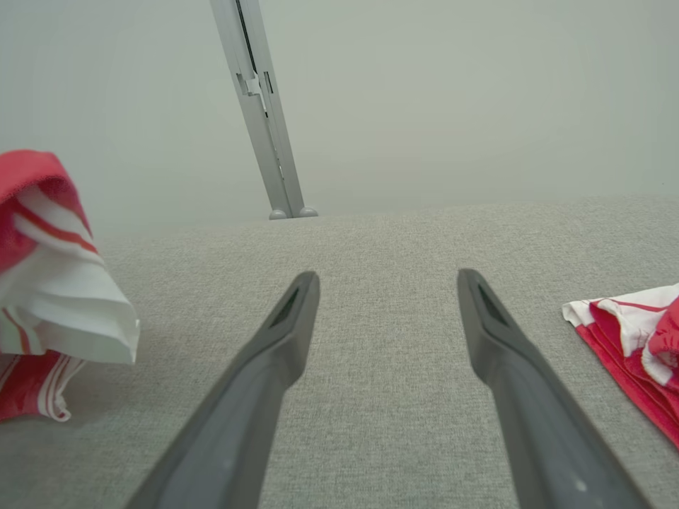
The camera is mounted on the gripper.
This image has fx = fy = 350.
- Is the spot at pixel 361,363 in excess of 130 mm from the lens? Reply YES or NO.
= YES
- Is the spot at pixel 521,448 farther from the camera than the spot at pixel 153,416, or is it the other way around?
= spot at pixel 153,416
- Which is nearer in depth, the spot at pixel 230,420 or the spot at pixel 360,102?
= spot at pixel 230,420
